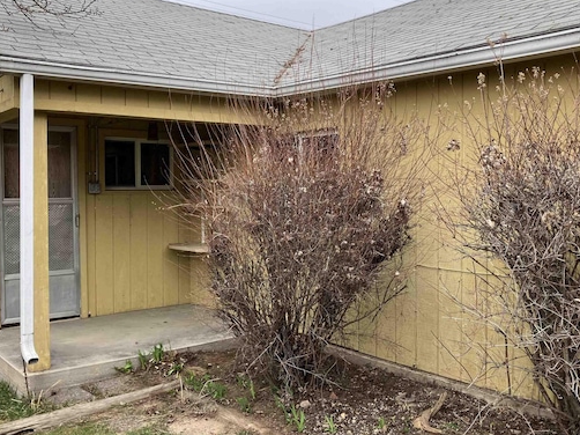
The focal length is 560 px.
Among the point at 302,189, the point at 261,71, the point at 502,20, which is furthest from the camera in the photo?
the point at 261,71

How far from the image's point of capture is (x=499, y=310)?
4242 millimetres

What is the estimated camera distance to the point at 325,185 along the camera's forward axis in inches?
163

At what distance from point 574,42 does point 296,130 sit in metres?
2.20

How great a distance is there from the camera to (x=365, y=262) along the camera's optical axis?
432cm

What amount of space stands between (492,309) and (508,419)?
0.81 meters

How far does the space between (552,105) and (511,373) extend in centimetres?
204

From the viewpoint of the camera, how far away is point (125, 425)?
4231 mm

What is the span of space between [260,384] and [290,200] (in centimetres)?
179

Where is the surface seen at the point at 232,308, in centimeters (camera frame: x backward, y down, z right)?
(-457, 74, -47)

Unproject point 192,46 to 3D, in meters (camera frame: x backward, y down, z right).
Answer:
(-6.95, -2.14, -1.23)

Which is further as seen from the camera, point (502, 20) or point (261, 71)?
point (261, 71)

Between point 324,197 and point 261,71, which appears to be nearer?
point 324,197

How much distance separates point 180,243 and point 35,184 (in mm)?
3111

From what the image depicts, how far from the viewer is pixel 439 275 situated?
16.0ft

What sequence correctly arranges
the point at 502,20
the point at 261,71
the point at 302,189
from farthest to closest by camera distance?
the point at 261,71, the point at 502,20, the point at 302,189

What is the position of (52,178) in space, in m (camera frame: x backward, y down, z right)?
(-6.64, -0.47, -2.85)

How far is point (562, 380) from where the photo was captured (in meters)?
3.28

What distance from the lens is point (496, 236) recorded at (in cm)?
323

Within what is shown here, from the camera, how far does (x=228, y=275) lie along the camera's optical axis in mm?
4513

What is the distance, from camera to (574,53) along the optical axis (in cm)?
401

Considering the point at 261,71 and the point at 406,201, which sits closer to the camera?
the point at 406,201

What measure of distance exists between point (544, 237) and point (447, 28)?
11.1 ft
